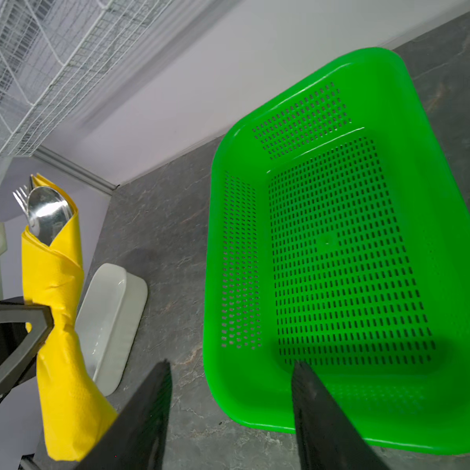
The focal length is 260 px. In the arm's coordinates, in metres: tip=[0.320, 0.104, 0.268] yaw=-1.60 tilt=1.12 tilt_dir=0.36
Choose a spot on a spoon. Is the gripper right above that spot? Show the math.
Spoon: at (50, 211)
Spot straight below the gripper: (378, 381)
Gap right in the image ≈ -0.142 m
Gap up in the image ≈ 0.106 m
Image right, in the arm's axes = (cos(yaw), sin(yaw)) = (cos(-1.60), sin(-1.60)) = (-0.029, -1.000)
Image up, in the arm's axes = (-sin(yaw), cos(yaw)) = (1.000, -0.029)
Move = gap right × image right + gap up × image up = -0.142 × (-0.029, -1.000) + 0.106 × (1.000, -0.029) = (0.110, 0.139) m
Target = tip + move = (0.320, 0.104) + (0.110, 0.139) = (0.430, 0.243) m
Length of the move = √(0.110² + 0.139²) = 0.177 m
Lined up (within 0.02 m)? 0.177 ≥ 0.02, so no
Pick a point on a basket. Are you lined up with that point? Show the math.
Basket: at (353, 281)
Spot straight below the gripper: (378, 381)
Gap right in the image ≈ -0.005 m
Gap up in the image ≈ 0.100 m
Image right, in the arm's axes = (cos(yaw), sin(yaw)) = (cos(-1.60), sin(-1.60)) = (-0.029, -1.000)
Image up, in the arm's axes = (-sin(yaw), cos(yaw)) = (1.000, -0.029)
Move = gap right × image right + gap up × image up = -0.005 × (-0.029, -1.000) + 0.100 × (1.000, -0.029) = (0.100, 0.002) m
Target = tip + move = (0.320, 0.104) + (0.100, 0.002) = (0.420, 0.106) m
Length of the move = √(0.100² + 0.002²) = 0.100 m
Lined up (within 0.02 m)? 0.100 ≥ 0.02, so no
